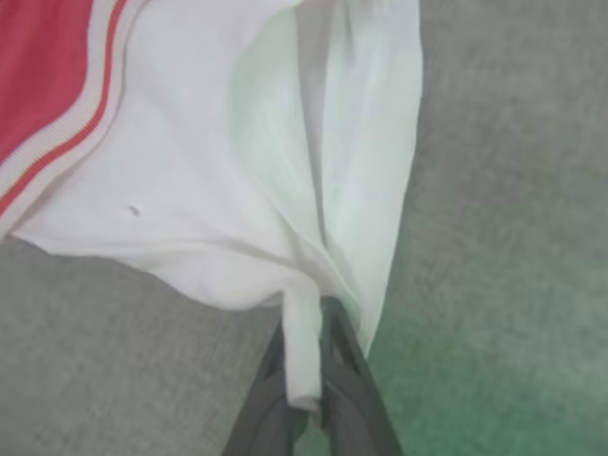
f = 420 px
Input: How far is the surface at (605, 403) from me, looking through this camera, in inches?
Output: The surface at (605, 403) sits about 4.1 in away.
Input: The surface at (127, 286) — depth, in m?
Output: Its depth is about 0.125 m.
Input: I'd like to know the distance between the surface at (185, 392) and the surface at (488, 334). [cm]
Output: ~8.6 cm
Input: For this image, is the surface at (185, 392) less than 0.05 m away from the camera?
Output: no
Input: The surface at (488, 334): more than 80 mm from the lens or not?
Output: yes
